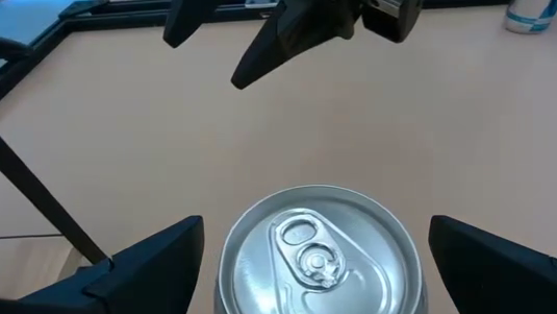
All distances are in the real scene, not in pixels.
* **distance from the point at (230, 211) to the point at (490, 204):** 0.203 meters.
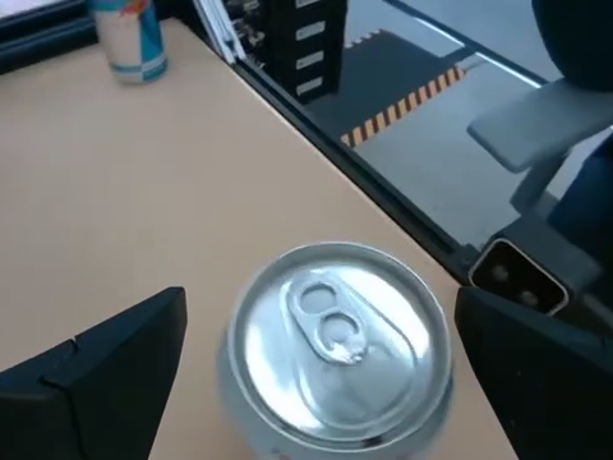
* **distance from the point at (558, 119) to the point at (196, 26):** 0.419 meters.
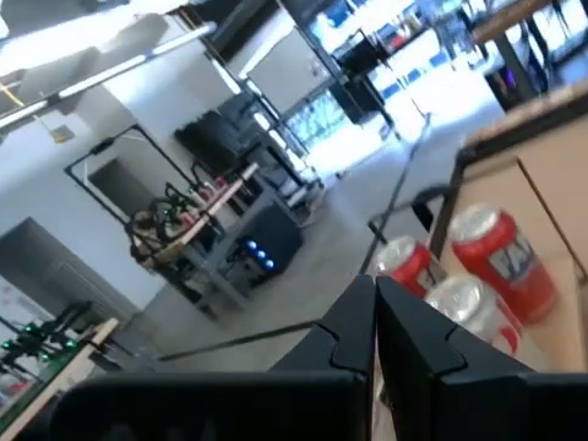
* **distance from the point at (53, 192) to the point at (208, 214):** 1.958 meters.
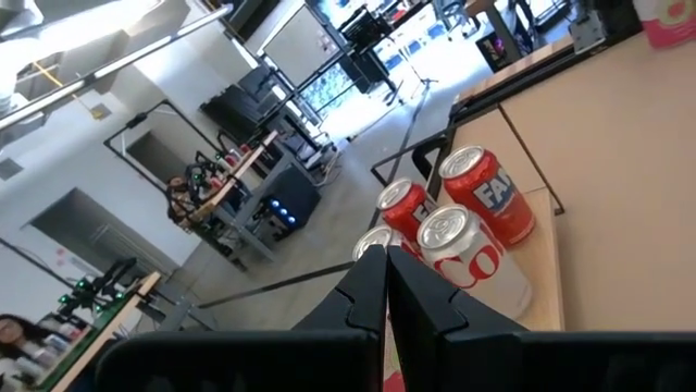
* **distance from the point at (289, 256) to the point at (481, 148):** 3.174 meters.
